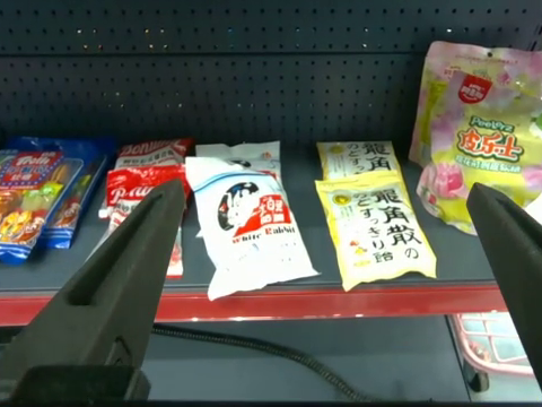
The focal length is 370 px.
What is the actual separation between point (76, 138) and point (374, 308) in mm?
540

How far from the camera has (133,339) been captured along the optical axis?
0.091 m

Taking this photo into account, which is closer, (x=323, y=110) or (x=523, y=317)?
(x=523, y=317)

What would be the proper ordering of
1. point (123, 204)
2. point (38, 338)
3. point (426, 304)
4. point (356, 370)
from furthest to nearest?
point (356, 370) → point (123, 204) → point (426, 304) → point (38, 338)

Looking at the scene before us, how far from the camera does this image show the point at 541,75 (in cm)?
46.9

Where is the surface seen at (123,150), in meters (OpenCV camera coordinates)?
(-0.235, -0.084, 0.617)

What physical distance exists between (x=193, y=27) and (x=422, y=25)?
0.303 metres

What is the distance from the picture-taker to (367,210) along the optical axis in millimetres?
490

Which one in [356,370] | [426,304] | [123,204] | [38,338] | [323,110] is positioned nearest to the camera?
[38,338]

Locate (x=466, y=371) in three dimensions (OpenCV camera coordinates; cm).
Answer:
(38.7, 33.2, 69.8)

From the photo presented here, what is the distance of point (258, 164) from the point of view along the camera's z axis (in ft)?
1.873

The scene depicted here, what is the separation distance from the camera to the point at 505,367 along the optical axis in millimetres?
669

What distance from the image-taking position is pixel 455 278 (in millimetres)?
441

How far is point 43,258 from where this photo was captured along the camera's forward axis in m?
0.490

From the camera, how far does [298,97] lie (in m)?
0.565

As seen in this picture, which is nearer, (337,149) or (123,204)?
(123,204)

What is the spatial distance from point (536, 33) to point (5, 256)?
74.5cm

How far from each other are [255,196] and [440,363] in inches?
21.16

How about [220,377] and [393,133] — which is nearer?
[393,133]

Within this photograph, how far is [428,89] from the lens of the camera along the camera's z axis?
0.504 meters

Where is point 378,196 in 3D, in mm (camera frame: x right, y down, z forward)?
(151, -10, 509)

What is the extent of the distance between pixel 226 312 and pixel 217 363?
33.5 cm

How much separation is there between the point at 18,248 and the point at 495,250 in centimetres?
52.1
